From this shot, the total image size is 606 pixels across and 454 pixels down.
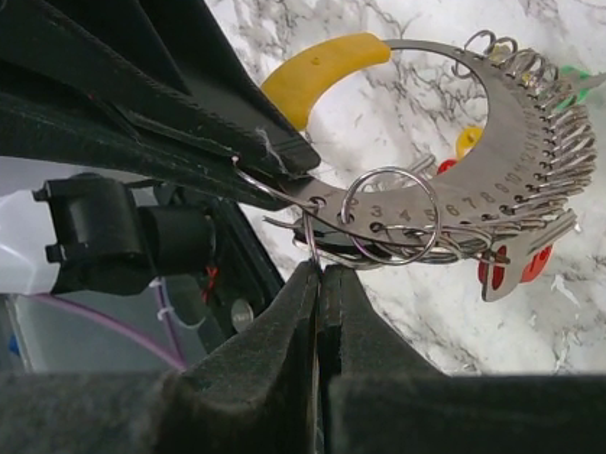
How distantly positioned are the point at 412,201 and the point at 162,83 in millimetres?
68

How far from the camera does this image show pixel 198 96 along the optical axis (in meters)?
0.141

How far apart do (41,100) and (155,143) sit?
0.025 m

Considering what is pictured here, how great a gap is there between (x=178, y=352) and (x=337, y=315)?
50.6 centimetres

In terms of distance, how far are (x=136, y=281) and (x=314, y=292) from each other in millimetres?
372

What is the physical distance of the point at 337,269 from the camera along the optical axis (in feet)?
0.441

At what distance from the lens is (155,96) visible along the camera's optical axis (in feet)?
0.405

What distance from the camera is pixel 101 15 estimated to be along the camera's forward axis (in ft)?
0.458

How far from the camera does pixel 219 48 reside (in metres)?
0.151

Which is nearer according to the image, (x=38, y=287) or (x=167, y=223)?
(x=38, y=287)

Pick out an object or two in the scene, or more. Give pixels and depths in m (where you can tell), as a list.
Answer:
- thin silvery wire keyring (392, 217)
- curved silvery toothed plate (522, 161): 0.170 m
- red plastic tags (538, 263)
- green plastic tag (587, 81): 0.264 m

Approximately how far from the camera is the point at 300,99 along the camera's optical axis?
0.171 meters

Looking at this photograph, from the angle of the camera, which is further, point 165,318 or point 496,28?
point 165,318

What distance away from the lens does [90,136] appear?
0.415 feet

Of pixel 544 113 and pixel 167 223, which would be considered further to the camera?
pixel 167 223

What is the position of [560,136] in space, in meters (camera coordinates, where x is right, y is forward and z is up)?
(0.086, 0.183, 0.030)

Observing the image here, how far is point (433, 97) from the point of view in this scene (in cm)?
34.8

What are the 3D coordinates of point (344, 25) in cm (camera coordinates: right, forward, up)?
(3.0, 40.0, 14.4)
